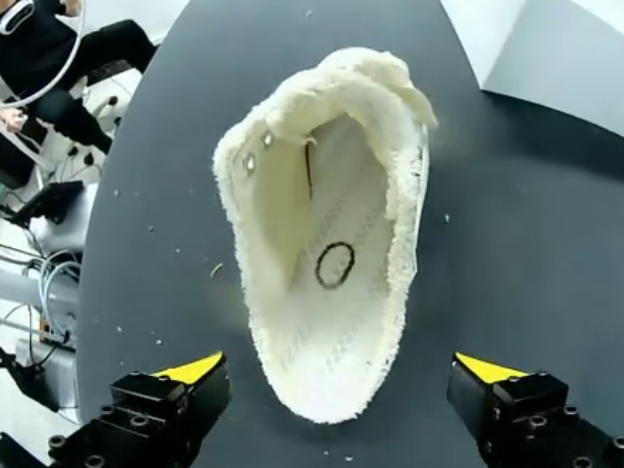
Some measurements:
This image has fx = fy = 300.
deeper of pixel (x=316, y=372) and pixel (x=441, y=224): Pixel (x=441, y=224)
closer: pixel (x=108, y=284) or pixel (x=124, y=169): Pixel (x=108, y=284)
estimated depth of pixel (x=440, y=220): 0.205 metres
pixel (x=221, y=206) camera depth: 0.222 metres
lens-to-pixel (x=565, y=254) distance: 0.186 metres
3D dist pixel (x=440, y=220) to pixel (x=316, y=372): 0.136 metres
